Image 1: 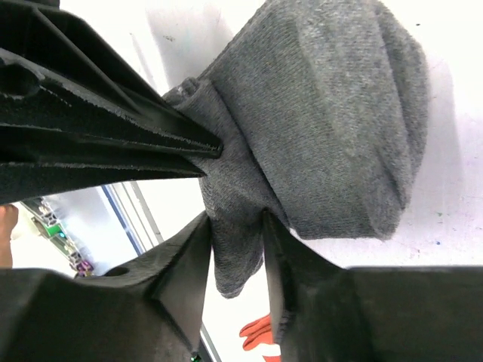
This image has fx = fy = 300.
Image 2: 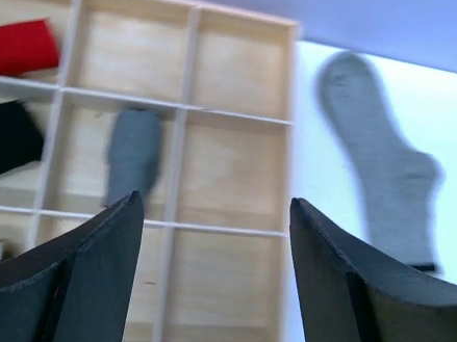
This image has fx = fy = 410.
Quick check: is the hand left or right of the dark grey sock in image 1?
left
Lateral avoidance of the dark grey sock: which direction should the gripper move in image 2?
left
